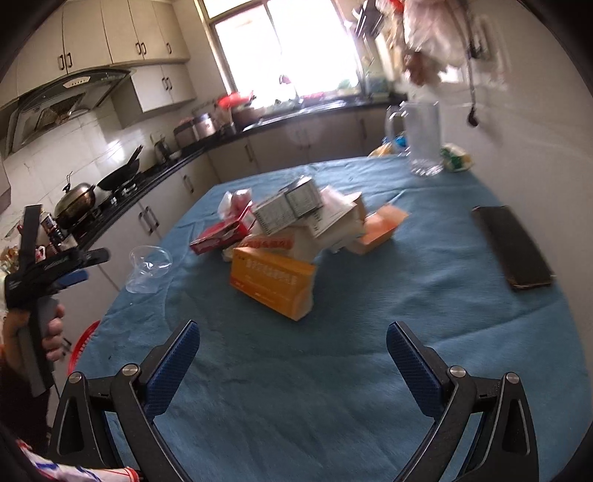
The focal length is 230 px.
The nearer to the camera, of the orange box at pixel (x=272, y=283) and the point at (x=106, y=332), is the orange box at pixel (x=272, y=283).
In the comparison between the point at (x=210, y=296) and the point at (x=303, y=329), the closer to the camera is the point at (x=303, y=329).
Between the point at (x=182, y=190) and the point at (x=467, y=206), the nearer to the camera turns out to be the point at (x=467, y=206).
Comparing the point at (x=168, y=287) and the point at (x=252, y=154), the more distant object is the point at (x=252, y=154).
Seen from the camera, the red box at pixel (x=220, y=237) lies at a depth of 316 mm.
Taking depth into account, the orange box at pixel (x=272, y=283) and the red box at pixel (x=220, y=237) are 132 mm apart.
